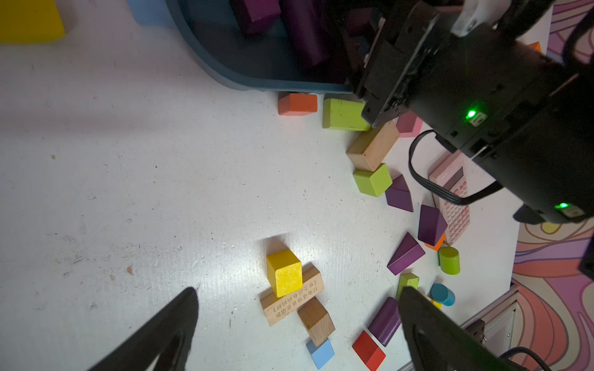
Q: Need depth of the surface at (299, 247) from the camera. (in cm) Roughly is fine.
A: 25
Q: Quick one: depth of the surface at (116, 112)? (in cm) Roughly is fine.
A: 16
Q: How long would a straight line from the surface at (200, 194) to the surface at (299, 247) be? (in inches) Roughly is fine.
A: 5
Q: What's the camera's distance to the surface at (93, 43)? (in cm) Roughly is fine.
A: 15
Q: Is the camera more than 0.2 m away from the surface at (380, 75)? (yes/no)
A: no
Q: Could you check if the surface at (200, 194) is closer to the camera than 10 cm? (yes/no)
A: no
